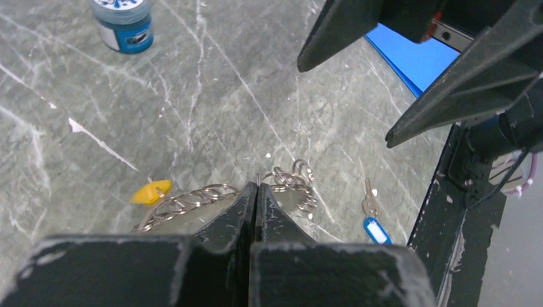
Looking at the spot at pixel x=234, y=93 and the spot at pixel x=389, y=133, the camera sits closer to the spot at pixel x=389, y=133.
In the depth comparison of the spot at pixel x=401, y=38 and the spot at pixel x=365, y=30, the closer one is the spot at pixel x=365, y=30.
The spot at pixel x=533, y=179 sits 48.3 cm from the camera.
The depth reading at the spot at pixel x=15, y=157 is 28.7 cm.
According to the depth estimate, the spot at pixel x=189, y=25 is 40.9 cm from the camera.
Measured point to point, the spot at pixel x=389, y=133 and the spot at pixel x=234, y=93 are 27.7 cm apart.
